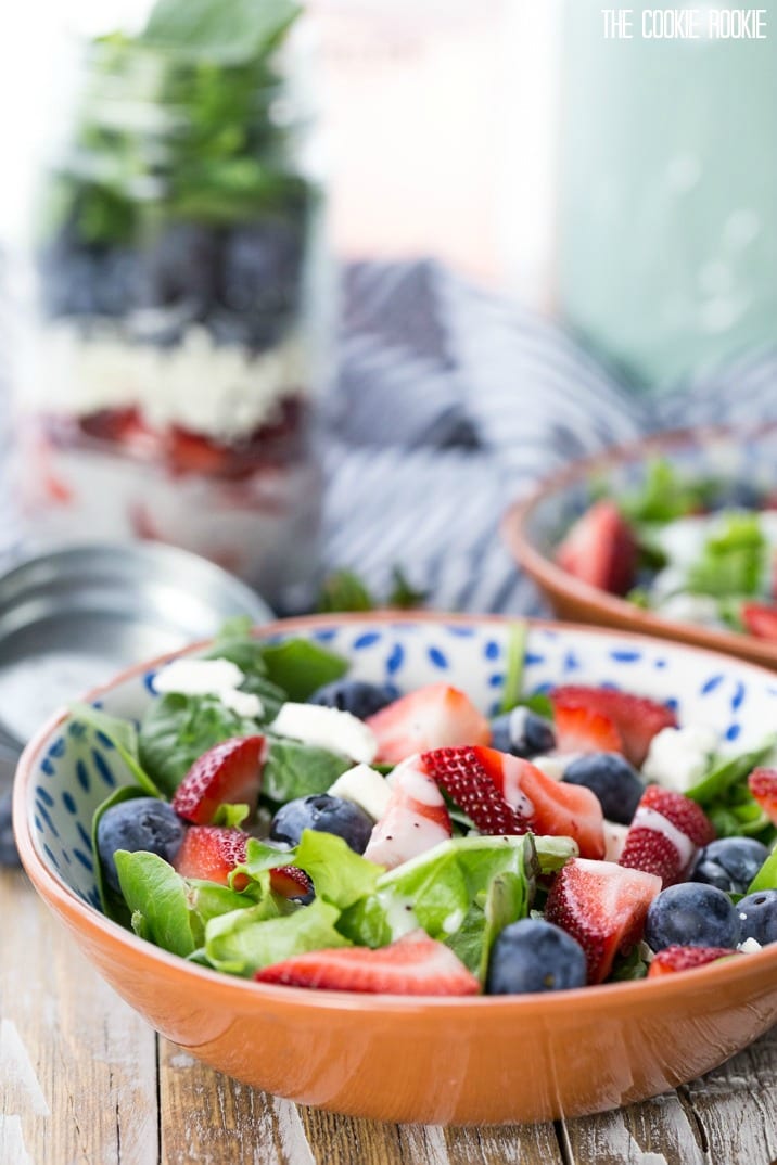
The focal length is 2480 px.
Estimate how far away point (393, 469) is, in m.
0.828
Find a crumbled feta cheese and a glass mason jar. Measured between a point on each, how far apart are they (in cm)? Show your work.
Crumbled feta cheese: pixel (208, 682), depth ≈ 52.0 cm
Glass mason jar: pixel (181, 316), depth ≈ 65.8 cm
Offset across the image ≈ 9.3 cm
Depth offset = 65.8 - 52.0 = 13.8 cm
Distance = √(offset across the image² + depth offset²) = √(9.3² + 13.8²) = 16.6 cm
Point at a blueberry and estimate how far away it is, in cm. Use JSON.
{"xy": [535, 959], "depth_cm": 42.0}
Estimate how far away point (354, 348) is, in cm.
91.4
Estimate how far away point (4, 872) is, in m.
0.556
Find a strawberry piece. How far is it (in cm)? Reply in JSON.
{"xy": [379, 970], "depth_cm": 41.8}
